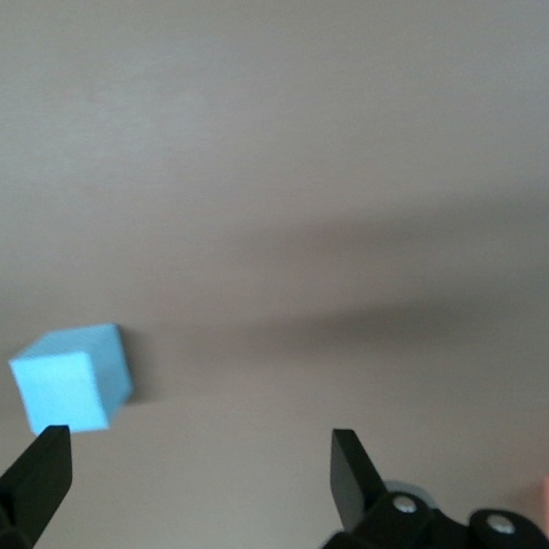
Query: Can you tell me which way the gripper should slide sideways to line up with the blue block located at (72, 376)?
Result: left
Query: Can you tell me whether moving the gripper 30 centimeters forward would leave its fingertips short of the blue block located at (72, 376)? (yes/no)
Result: no
